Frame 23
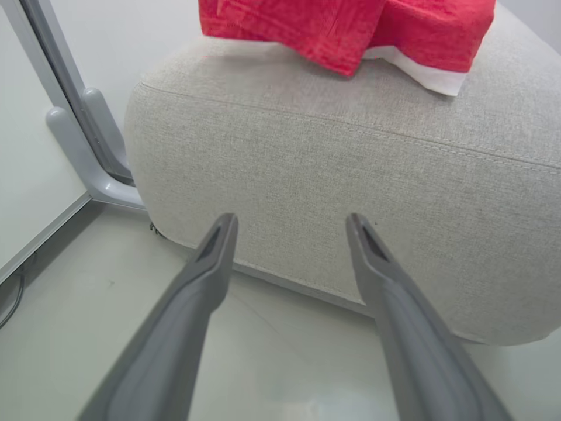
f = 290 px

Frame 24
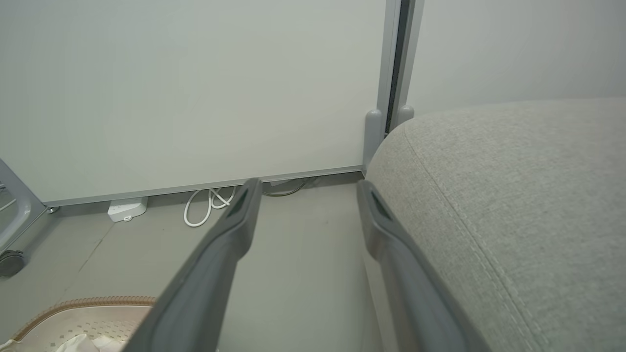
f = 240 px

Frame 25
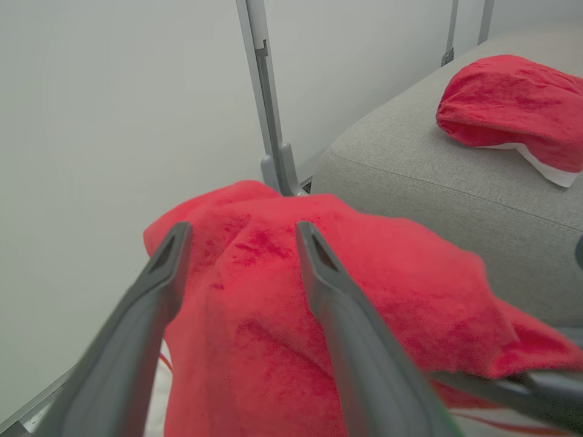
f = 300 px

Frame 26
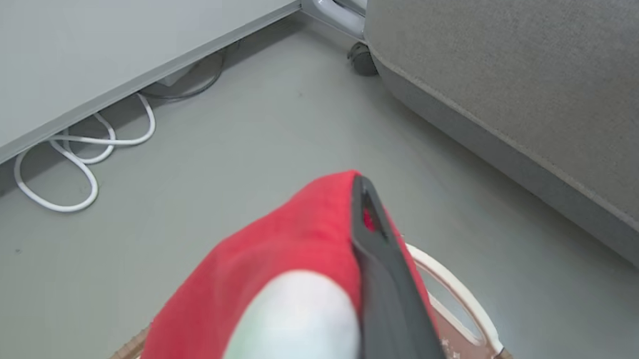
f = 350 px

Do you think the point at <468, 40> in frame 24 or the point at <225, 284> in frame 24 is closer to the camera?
The point at <225, 284> in frame 24
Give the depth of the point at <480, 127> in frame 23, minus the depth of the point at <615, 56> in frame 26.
-38 mm
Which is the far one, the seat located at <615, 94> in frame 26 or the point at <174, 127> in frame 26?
The point at <174, 127> in frame 26
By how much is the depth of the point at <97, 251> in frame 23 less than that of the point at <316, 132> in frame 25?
333 mm
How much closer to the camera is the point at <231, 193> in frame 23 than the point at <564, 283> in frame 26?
97 mm
